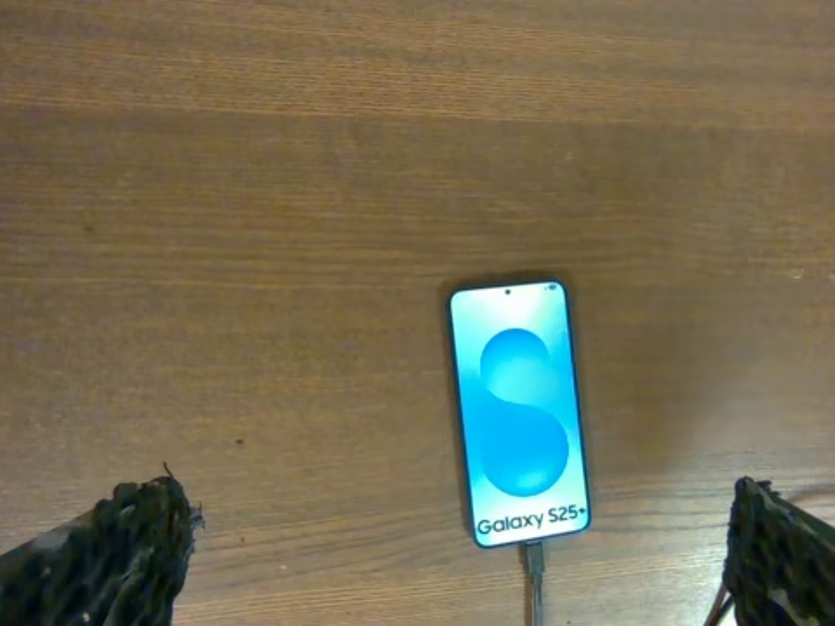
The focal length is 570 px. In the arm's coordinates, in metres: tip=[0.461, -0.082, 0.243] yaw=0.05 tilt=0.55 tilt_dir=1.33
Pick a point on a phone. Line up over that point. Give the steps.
Phone: pixel (510, 319)
Spot straight below the gripper: (394, 398)
Gap right in the image ≈ 0.069 m
Gap up in the image ≈ 0.050 m
Image right, in the arm's axes = (cos(yaw), sin(yaw)) = (cos(0.05), sin(0.05)) = (0.999, 0.050)
Image up, in the arm's axes = (-sin(yaw), cos(yaw)) = (-0.050, 0.999)
Move = gap right × image right + gap up × image up = 0.069 × (0.999, 0.050) + 0.050 × (-0.050, 0.999) = (0.066, 0.053) m
New position = tip + move = (0.461, -0.082) + (0.066, 0.053) = (0.527, -0.029) m
Length of the move = √(0.066² + 0.053²) = 0.085 m
Lined up already (within 0.02 m)? 0.085 ≥ 0.02, so no
